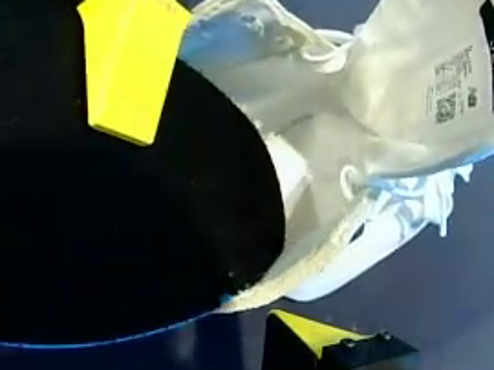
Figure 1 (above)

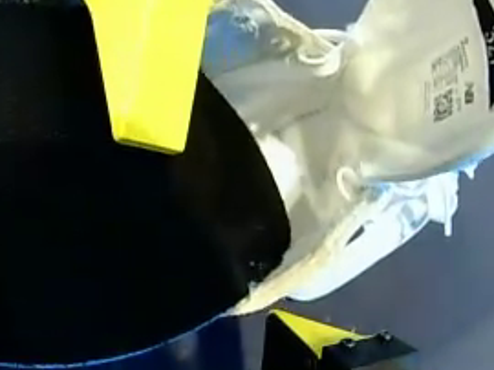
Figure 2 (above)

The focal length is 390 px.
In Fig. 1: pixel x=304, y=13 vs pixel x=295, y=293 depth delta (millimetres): 96
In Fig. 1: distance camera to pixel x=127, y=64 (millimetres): 82
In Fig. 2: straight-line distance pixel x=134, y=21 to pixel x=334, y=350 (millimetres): 77
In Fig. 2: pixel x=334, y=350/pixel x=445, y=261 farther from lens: pixel x=445, y=261
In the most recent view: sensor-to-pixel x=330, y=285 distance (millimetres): 194
